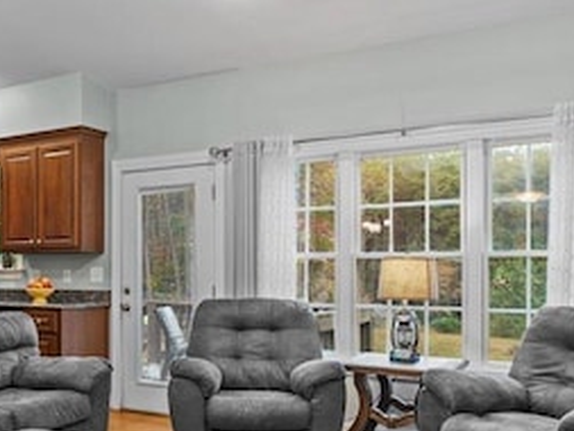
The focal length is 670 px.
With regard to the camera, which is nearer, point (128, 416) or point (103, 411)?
point (103, 411)

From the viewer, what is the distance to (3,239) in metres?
5.53

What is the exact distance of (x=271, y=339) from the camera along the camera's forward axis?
424 cm

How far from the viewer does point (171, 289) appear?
17.5 ft

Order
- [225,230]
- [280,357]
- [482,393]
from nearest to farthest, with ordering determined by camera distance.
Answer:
[482,393] < [280,357] < [225,230]

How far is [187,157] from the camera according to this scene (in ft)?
17.2

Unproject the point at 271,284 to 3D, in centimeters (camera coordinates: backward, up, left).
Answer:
(-480, -50, 14)

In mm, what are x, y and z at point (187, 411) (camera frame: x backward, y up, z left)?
(-3699, -1123, 578)

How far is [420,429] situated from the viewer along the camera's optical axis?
138 inches

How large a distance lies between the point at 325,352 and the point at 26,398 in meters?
2.07

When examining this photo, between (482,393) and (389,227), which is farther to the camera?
(389,227)

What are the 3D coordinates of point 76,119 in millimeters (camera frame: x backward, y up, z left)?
(-5265, 775, 1719)

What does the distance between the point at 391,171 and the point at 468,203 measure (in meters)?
0.55

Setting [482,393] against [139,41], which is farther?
[139,41]

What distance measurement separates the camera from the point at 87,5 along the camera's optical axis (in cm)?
448

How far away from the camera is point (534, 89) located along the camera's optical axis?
4.36 metres

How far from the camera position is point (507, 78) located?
4428 millimetres

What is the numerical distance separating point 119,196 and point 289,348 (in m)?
2.16

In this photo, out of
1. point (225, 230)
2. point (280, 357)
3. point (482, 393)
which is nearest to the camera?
point (482, 393)

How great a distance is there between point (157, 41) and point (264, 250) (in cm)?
170

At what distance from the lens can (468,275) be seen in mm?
4441

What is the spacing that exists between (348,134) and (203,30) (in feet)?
4.07

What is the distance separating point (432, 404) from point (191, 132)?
2865 mm
